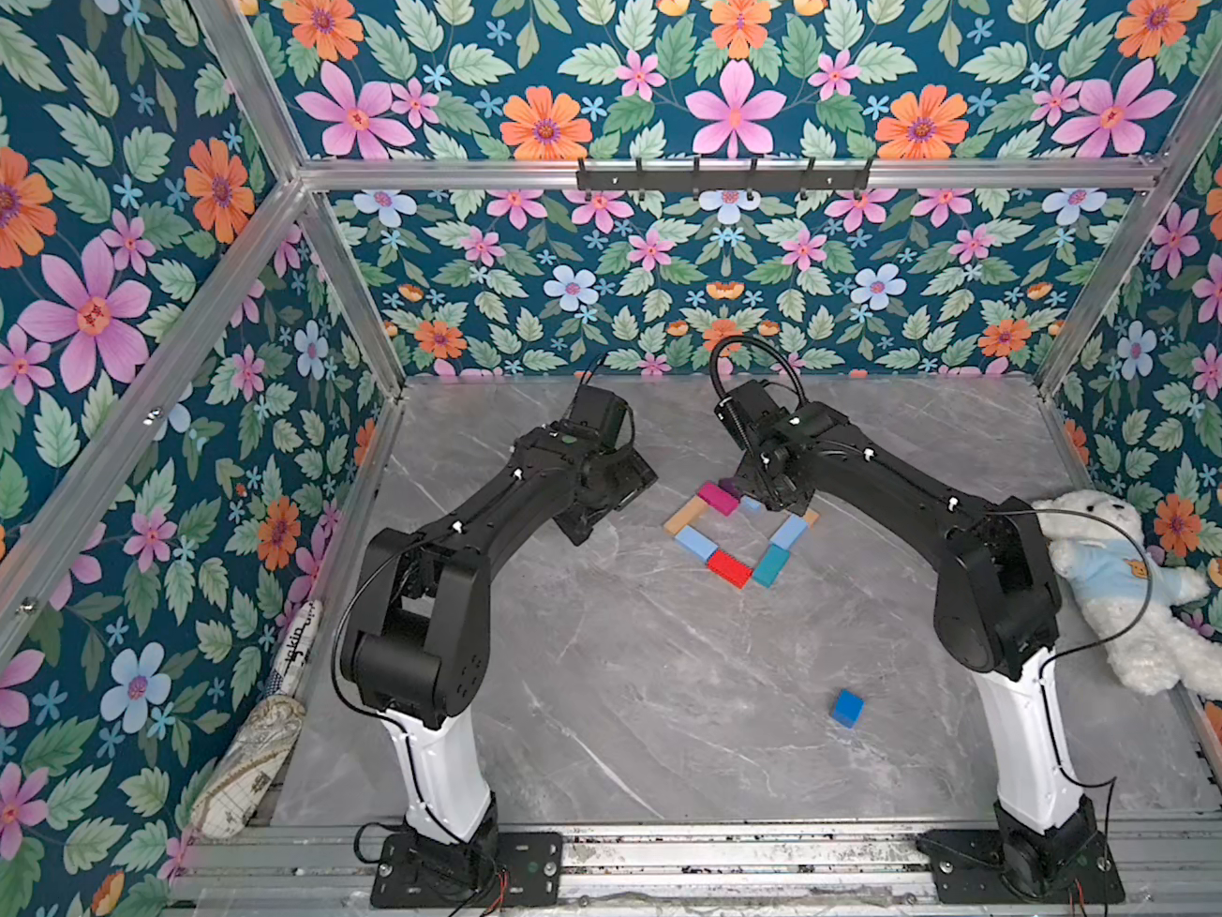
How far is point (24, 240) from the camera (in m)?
0.589
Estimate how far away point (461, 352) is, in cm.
121.6
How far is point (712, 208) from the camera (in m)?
1.009
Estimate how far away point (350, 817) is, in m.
0.793
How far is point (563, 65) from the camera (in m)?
0.849
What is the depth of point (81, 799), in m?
0.644
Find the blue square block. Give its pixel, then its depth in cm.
(847, 710), 85.1 cm
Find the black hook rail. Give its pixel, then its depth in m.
(753, 178), 0.934 m
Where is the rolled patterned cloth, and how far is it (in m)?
(238, 789), 0.779 m
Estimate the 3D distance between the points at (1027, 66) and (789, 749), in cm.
89.2
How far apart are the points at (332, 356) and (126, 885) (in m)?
0.702
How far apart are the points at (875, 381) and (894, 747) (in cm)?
63.7
